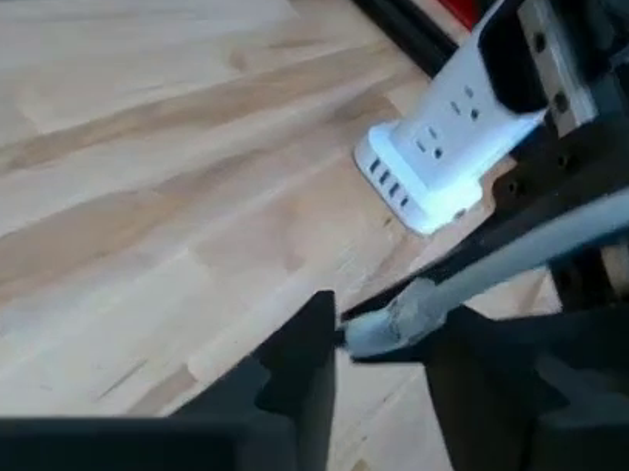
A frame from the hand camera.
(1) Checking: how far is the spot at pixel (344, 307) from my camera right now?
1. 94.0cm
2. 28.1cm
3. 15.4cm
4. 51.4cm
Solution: 2
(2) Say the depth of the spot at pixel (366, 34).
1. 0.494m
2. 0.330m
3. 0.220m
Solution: 1
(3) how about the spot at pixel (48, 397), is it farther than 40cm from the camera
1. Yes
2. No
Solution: 2
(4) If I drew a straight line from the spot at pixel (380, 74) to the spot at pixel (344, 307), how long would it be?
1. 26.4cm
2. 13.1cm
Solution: 1
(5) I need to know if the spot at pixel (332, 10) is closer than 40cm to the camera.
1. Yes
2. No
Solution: 2
